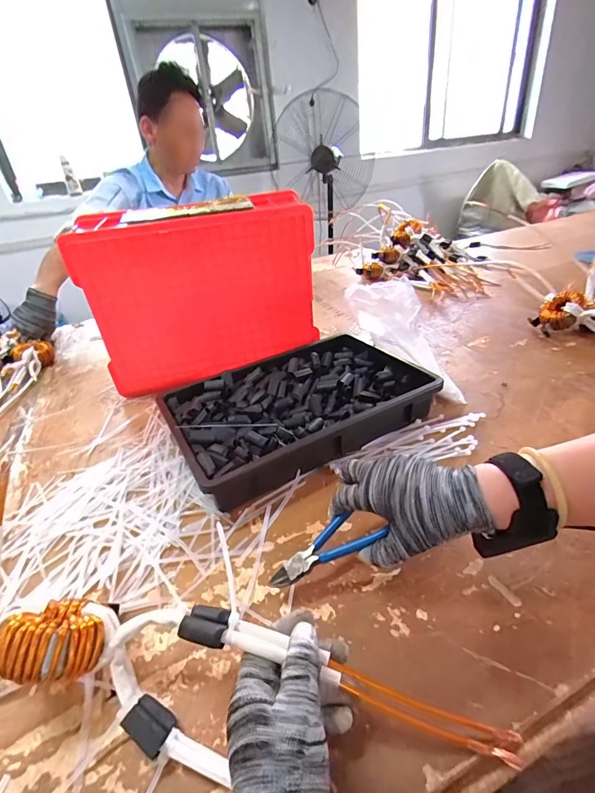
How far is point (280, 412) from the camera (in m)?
0.559
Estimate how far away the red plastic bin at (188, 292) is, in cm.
71.3
